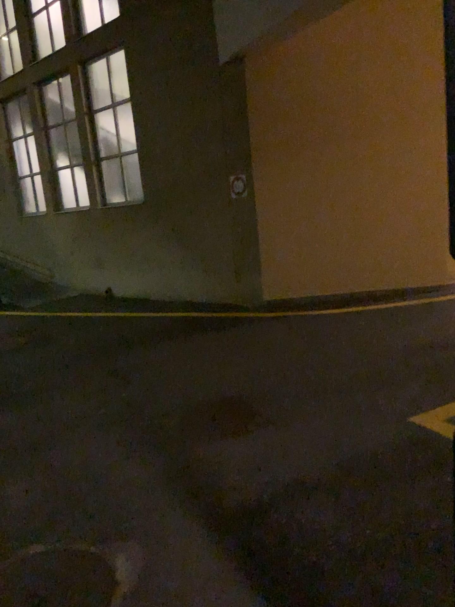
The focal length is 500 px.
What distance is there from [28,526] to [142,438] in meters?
1.07

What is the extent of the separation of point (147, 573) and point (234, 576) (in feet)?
1.24

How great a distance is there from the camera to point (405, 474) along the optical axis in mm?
2744

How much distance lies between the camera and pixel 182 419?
12.6 ft

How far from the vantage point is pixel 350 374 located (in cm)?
446

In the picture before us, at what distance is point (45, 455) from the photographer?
3473mm

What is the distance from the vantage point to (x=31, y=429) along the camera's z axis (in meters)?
4.01

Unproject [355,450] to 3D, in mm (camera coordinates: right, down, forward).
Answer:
(789, 939, 3074)

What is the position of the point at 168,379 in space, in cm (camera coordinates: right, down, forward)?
(-57, 80, 490)

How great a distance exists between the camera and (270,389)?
14.3 ft

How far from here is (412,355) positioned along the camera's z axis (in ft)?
15.7

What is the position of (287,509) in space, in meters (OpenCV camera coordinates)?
(0.30, 1.07, 2.53)

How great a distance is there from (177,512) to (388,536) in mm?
1042

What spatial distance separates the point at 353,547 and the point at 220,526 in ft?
2.08

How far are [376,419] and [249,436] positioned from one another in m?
0.89

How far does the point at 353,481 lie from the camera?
2734mm

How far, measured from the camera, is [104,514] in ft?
8.68
